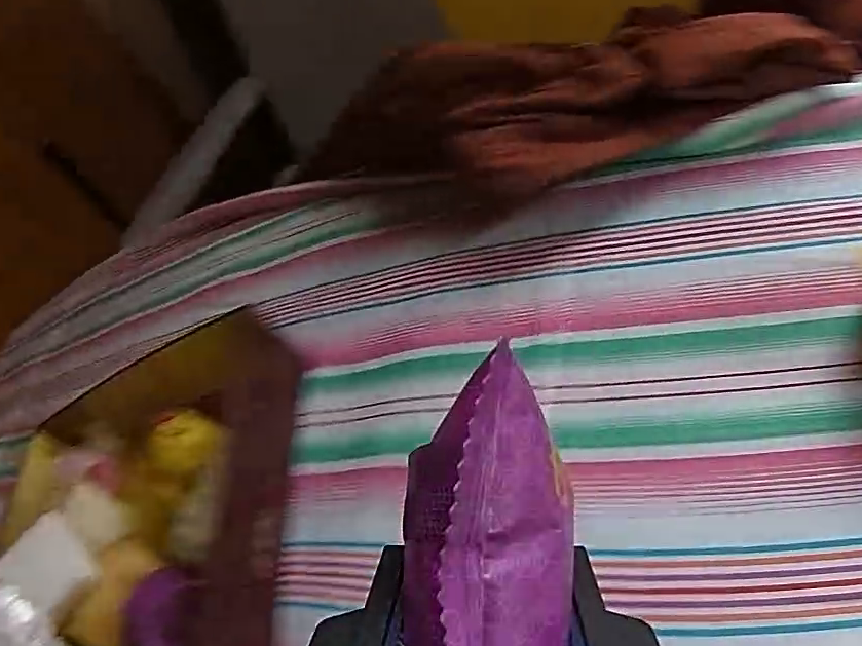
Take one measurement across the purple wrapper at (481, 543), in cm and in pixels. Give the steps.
True size ~ 2.5 cm
Edges: (405, 542), (572, 546)
Size in the image = sqrt((572 - 405)**2 + (546 - 542)**2) = 167 px
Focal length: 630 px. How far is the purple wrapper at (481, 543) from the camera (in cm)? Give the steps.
Distance = focal length * true size / size in the image = 630 * 2.5 / 167 = 9.4 cm
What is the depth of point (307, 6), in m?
0.86
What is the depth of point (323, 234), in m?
0.46
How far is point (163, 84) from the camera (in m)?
1.33
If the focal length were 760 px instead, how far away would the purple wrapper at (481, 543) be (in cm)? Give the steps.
Distance = focal length * true size / size in the image = 760 * 2.5 / 167 = 11.4 cm
